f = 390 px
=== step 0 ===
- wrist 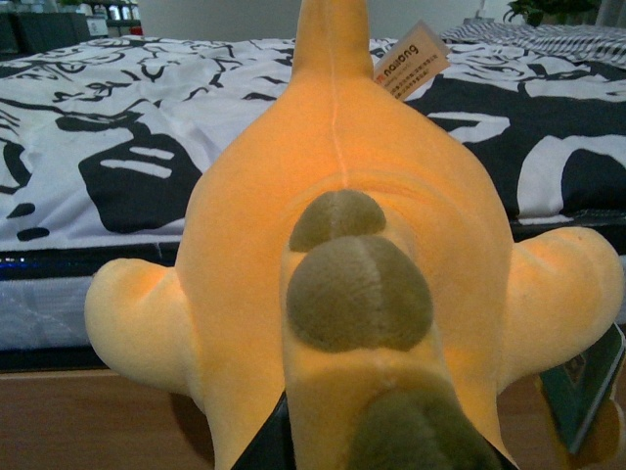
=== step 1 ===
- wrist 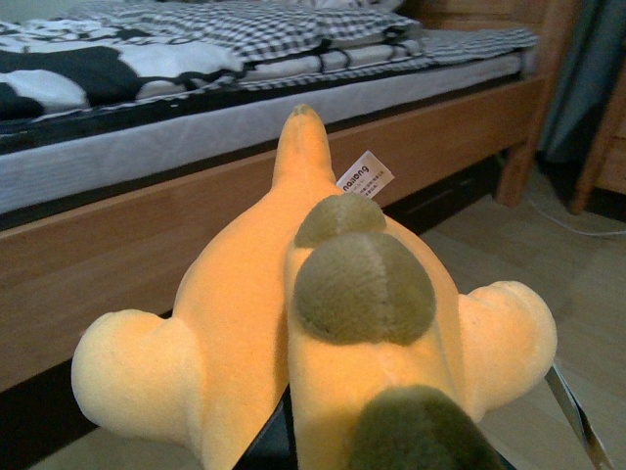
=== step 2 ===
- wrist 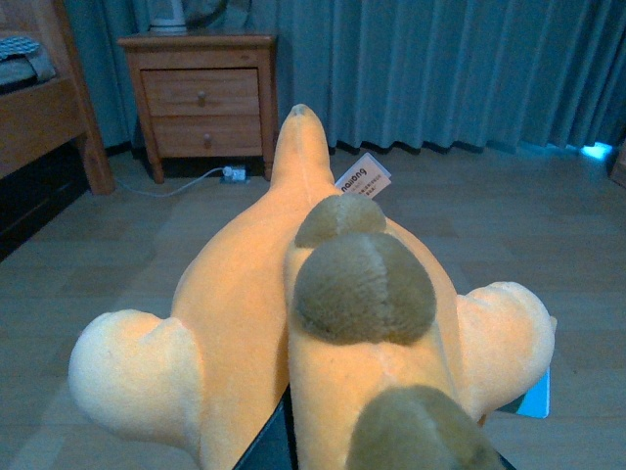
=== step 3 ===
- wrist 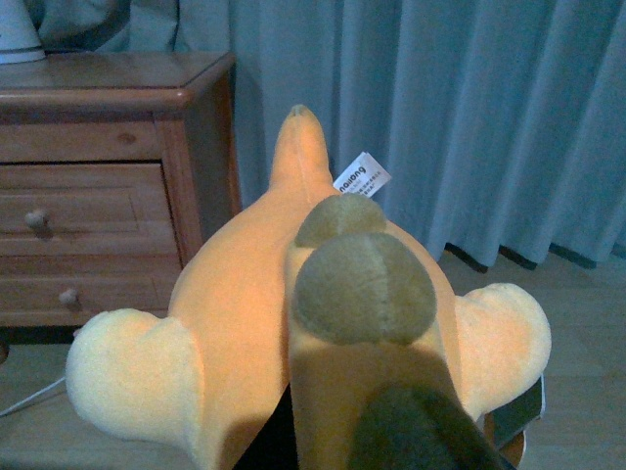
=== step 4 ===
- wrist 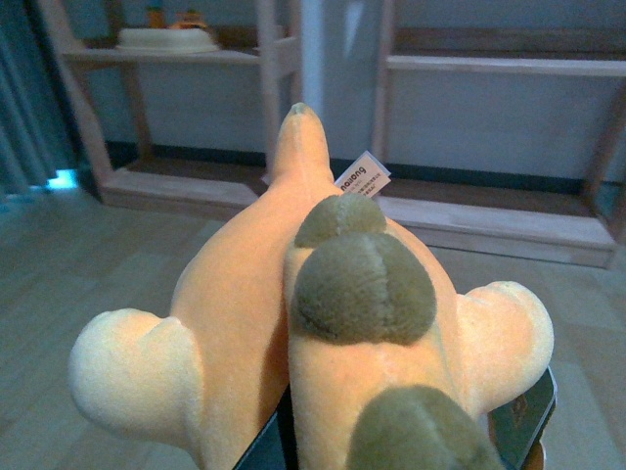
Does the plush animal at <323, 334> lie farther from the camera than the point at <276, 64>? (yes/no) No
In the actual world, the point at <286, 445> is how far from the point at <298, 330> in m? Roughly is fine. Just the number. 0.02
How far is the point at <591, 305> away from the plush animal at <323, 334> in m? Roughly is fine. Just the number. 1.00
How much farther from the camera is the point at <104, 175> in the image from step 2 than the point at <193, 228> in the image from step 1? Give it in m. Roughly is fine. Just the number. 0.90
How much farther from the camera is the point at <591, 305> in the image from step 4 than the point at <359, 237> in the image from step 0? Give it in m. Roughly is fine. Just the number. 0.78
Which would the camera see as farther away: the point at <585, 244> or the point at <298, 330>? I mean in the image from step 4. point at <585, 244>
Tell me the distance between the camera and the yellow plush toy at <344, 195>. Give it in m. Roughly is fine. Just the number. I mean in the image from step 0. 0.07
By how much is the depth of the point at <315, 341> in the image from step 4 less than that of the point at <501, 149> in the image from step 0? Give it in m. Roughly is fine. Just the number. 0.19
